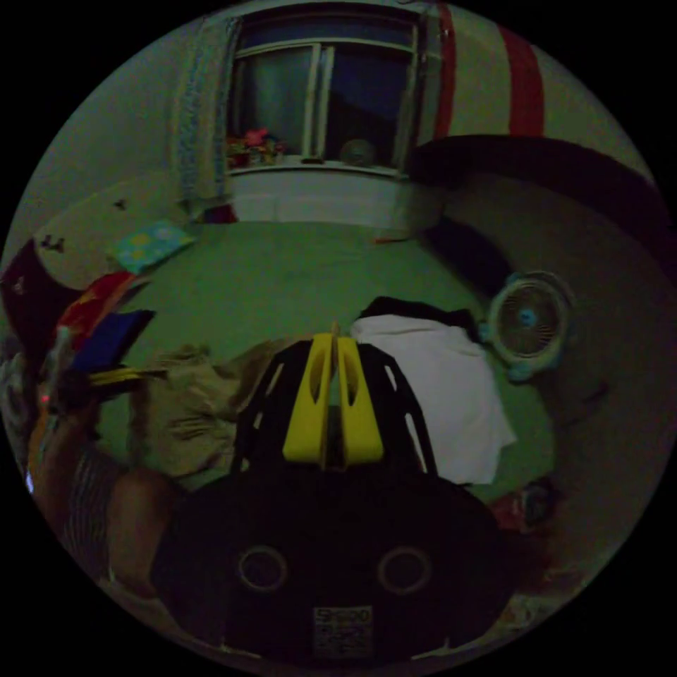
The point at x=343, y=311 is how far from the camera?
about 696 mm
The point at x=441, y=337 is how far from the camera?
about 393 mm
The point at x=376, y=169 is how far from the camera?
about 1247 mm
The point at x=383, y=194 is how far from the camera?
about 1410 mm
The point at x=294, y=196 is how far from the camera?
about 1411 mm
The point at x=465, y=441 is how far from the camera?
about 299 mm
